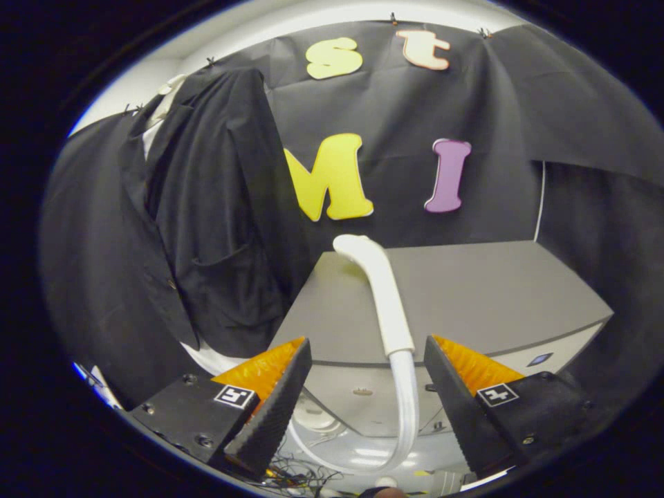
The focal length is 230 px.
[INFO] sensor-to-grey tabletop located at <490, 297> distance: 26 cm
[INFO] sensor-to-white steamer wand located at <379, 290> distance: 29 cm
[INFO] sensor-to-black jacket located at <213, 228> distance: 31 cm
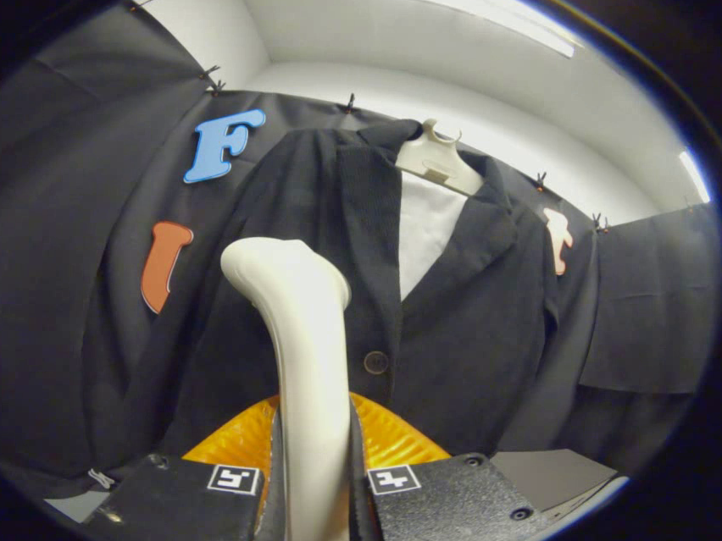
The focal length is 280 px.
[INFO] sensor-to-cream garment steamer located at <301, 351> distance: 12 cm
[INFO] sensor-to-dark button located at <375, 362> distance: 22 cm
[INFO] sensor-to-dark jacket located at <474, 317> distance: 26 cm
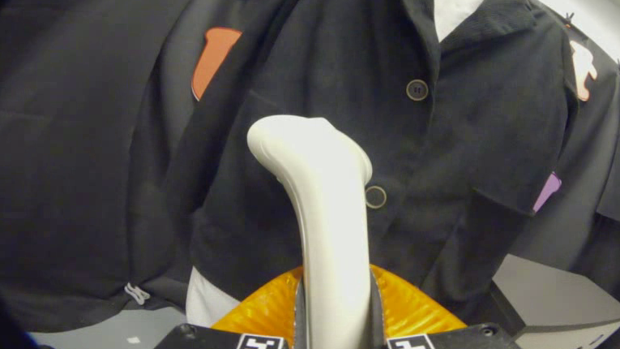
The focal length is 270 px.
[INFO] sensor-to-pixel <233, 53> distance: 27 cm
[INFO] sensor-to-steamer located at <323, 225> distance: 12 cm
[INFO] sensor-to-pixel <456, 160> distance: 23 cm
